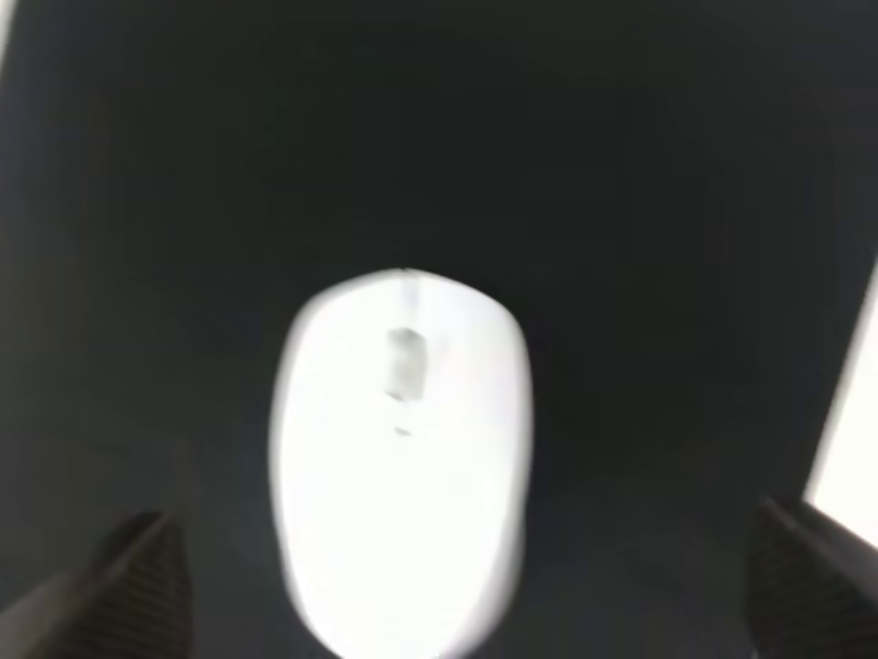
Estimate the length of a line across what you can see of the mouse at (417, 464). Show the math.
Physical size ≈ 6.8 cm
Opposite edges: (269, 464), (530, 464)
Apparent size = 530 - 269 = 261 px
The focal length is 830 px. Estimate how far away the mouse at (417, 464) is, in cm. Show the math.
Distance from the camera = focal length * physical size / apparent size = 830 * 6.8 / 261 = 21.6 cm
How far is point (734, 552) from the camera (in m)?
0.225
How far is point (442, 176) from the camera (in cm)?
21.5
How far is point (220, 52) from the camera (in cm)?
21.1
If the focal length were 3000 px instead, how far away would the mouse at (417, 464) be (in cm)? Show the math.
Distance from the camera = focal length * physical size / apparent size = 3000 * 6.8 / 261 = 78.2 cm
